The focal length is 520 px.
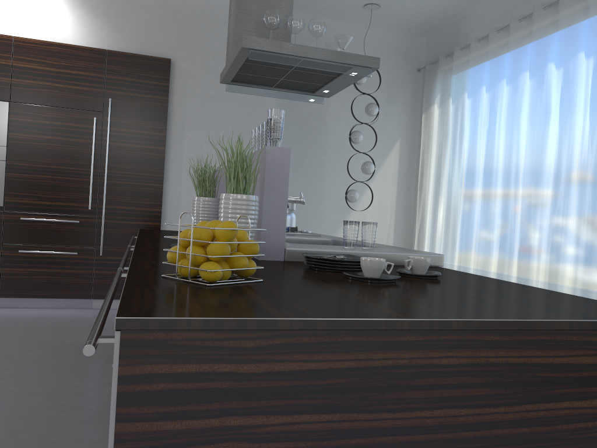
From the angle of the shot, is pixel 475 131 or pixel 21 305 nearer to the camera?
pixel 21 305

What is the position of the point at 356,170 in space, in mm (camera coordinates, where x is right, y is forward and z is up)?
(752, 6704, 692)

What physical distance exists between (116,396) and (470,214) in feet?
17.3

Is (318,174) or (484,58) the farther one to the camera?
(318,174)

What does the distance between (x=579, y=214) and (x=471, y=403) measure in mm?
3699

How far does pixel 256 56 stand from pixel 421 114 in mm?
4111

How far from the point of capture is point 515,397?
3.51 ft

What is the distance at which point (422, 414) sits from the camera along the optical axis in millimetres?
1010

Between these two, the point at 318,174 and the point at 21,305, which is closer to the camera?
the point at 21,305

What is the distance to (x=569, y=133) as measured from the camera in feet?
14.3

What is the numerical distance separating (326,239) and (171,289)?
6.74ft

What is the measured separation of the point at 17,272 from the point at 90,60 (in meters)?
2.10

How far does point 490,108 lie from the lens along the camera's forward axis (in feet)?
17.6

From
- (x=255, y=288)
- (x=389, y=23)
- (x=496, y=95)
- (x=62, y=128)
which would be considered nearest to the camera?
(x=255, y=288)

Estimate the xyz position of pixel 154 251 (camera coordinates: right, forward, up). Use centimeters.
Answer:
(-59, 211, -11)

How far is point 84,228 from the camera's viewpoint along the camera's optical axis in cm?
494

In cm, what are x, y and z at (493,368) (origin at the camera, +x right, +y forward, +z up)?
(40, 105, -29)

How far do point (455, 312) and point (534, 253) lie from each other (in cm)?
403

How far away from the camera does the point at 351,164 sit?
6.68 meters

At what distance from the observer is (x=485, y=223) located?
5.35 metres

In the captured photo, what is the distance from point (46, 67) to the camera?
4.80m

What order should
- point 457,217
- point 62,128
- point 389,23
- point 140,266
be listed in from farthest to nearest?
point 389,23 → point 457,217 → point 62,128 → point 140,266

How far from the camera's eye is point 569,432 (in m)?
1.11
